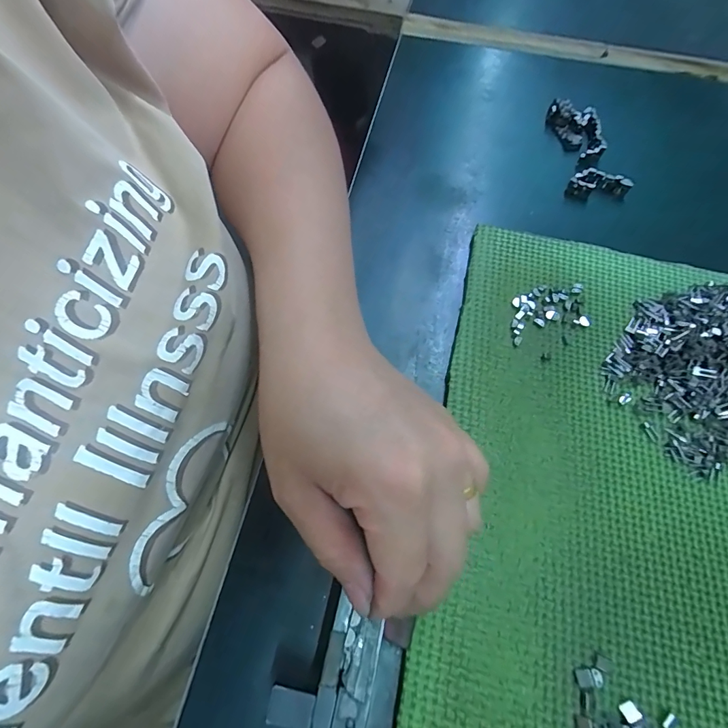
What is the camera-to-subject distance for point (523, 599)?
192 millimetres

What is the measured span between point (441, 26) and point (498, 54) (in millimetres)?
67

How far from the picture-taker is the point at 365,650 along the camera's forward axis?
0.163 m

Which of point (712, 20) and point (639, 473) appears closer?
point (639, 473)

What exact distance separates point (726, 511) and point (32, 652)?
30.8cm

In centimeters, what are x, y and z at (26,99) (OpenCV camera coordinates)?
(-10.3, -8.1, 12.2)

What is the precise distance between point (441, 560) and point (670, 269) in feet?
0.871

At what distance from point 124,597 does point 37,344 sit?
3.76 inches

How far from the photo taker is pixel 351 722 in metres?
0.154

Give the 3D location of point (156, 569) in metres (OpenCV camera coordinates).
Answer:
(-0.082, 0.081, 0.159)

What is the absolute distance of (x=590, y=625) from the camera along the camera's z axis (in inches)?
7.42

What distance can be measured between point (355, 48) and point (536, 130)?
26.7cm

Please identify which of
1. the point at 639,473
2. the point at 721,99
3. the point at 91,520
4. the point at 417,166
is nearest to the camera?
the point at 91,520

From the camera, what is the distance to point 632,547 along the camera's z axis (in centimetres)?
20.4

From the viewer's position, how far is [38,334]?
0.129 m

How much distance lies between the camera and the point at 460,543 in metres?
0.147

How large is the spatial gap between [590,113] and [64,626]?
46.9 cm

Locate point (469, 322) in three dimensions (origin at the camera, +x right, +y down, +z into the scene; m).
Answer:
(0.067, -0.026, 0.255)

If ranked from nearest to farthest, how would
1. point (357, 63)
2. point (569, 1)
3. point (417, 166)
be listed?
point (417, 166), point (357, 63), point (569, 1)

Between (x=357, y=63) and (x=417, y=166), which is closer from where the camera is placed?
(x=417, y=166)

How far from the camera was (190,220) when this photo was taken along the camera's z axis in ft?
0.541

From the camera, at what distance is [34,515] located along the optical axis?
0.411ft

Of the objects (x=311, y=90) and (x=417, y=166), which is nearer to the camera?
(x=311, y=90)
